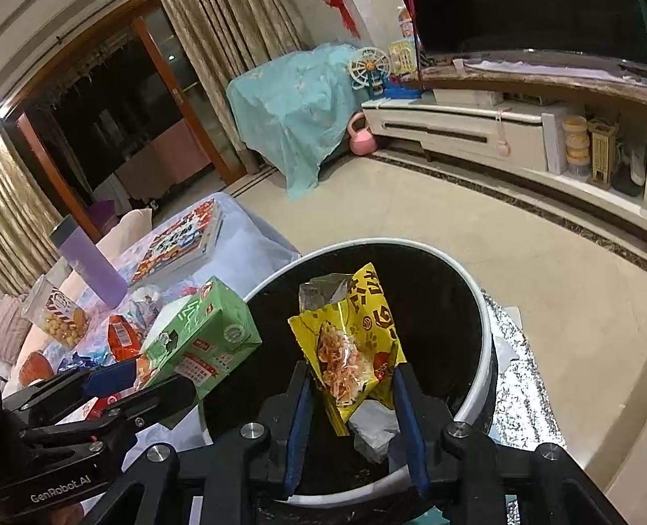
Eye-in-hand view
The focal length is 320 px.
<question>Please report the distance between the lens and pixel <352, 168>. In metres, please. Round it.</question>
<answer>1.81 metres</answer>
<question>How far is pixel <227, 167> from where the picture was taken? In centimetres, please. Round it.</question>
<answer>270 centimetres</answer>
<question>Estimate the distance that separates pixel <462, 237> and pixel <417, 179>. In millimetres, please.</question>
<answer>520 millimetres</answer>
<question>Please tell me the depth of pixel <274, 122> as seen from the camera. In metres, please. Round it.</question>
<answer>1.74 metres</answer>
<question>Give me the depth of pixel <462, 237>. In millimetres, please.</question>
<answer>983 millimetres</answer>
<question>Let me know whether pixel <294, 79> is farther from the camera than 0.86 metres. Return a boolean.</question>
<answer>True</answer>
